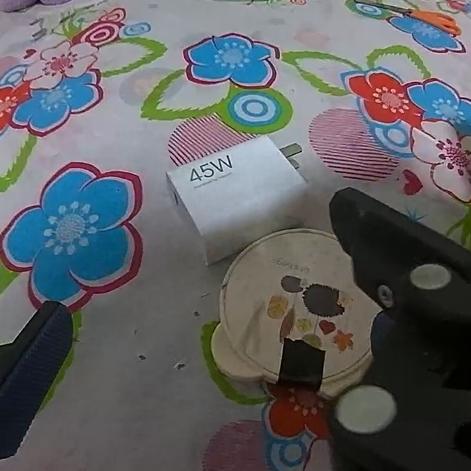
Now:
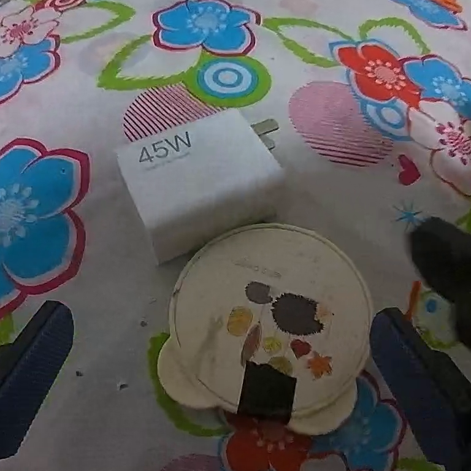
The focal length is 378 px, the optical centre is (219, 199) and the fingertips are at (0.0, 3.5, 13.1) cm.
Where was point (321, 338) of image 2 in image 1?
[343, 318]
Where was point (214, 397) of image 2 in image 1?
[259, 368]
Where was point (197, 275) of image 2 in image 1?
[241, 271]
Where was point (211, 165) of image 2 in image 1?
[248, 182]
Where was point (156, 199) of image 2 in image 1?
[205, 211]
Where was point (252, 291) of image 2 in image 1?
[286, 283]
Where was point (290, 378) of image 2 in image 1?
[320, 350]
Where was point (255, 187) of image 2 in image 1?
[286, 200]
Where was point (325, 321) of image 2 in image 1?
[346, 305]
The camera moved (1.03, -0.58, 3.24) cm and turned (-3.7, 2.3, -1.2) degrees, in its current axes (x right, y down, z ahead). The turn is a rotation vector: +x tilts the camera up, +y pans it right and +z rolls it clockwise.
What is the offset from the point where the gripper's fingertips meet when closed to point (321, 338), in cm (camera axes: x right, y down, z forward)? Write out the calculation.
Same point in image 1: (343, 318)
Lens distortion: noticeable, but triangulation still works here
Without the rotation = (343, 318) rotated by (3.7, -2.3, 1.2) degrees = (322, 293)
Disparity in y = 293 - 338 = -45 px
Pixels from centre = 293 - 199 = 94 px
Depth = (focal length * move down - pixels from centre * move ahead) / disparity = (378 * (-0.58) - 94 * 3.24) / (-45) = (-219.24 - 304.56) / (-45) = -523.8 / (-45) = 11.6 cm
Right of the camera ≈ 3.4 cm
Down from the camera ≈ 4.6 cm
Offset = (right, down, depth) - fingertips = (3.4, 4.6, 11.6) - (0.0, 3.5, 13.1) = (3.4, 1.1, -1.5) cm
Between the fingers? maybe
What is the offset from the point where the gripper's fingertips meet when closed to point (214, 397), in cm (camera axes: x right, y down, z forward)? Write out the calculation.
Same point in image 1: (259, 368)
Lens distortion: noticeable, but triangulation still works here
Without the rotation = (259, 368) rotated by (3.7, -2.3, 1.2) degrees = (240, 340)
Disparity in y = 340 - 397 = -57 px
Pixels from centre = 340 - 199 = 141 px
Depth = (focal length * move down - pixels from centre * move ahead) / disparity = (378 * (-0.58) - 141 * 3.24) / (-57) = (-219.24 - 456.84) / (-57) = -676.08 / (-57) = 11.9 cm
Right of the camera ≈ -0.2 cm
Down from the camera ≈ 6.9 cm
Offset = (right, down, depth) - fingertips = (-0.2, 6.9, 11.9) - (0.0, 3.5, 13.1) = (-0.2, 3.4, -1.2) cm
Between the fingers? no
